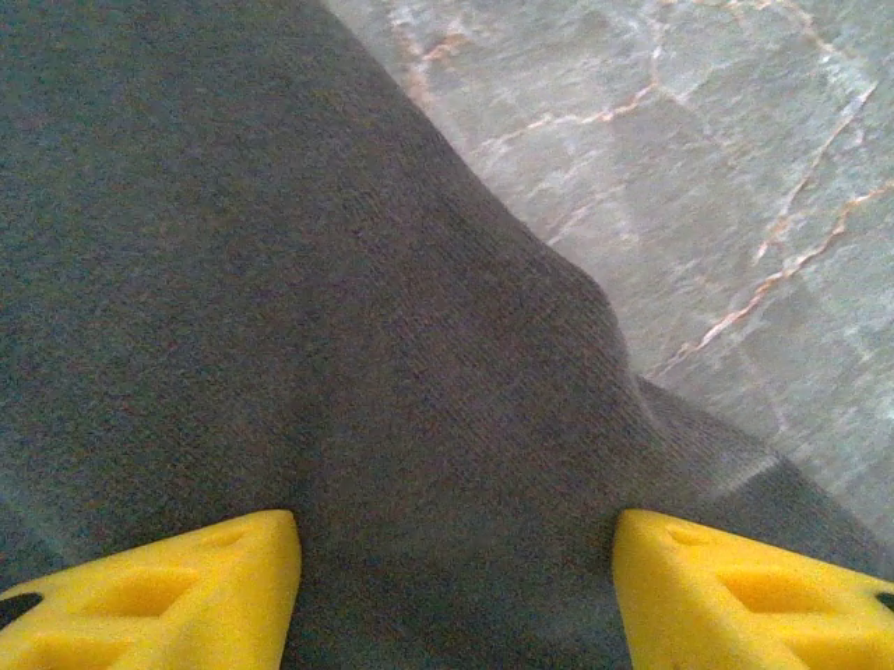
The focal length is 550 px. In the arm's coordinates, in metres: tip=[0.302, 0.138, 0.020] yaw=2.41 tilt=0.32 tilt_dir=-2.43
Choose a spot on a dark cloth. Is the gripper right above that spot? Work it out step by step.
Dark cloth: pixel (274, 303)
Spot straight below the gripper: (454, 535)
Error right in the image ≈ -0.030 m
Error up in the image ≈ 0.039 m
Image right, in the arm's axes = (cos(yaw), sin(yaw)) = (cos(2.41), sin(2.41)) = (-0.744, 0.668)
Image up, in the arm's axes = (-sin(yaw), cos(yaw)) = (-0.668, -0.744)
Move = error right × image right + error up × image up = -0.030 × (-0.744, 0.668) + 0.039 × (-0.668, -0.744) = (-0.004, -0.049) m
New position = tip + move = (0.302, 0.138) + (-0.004, -0.049) = (0.298, 0.089) m
Distance to move = √((-0.004)² + (-0.049)²) = 0.049 m
Lined up (within 0.02 m)? 0.049 ≥ 0.02, so no
